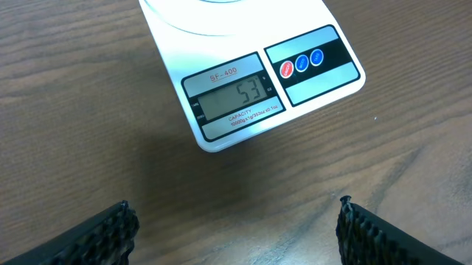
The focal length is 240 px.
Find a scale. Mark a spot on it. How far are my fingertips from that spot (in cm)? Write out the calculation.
Where the fingertips would meet: pixel (235, 217), depth: about 9.5 cm
Scale: pixel (259, 58), depth: about 19.8 cm
Ahead = object depth - fingertip depth = 19.8 - 9.5 = 10.3 cm
Right of the fingertips: about 1.9 cm
Down from the fingertips: about -9.5 cm
Straight-line distance = sqrt(ahead^2 + right^2 + down^2) = sqrt(10.3^2 + 1.9^2 + (-9.5)^2) = 14.1 cm
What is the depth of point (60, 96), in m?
0.203
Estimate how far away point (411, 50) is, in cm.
23.1
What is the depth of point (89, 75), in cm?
21.0
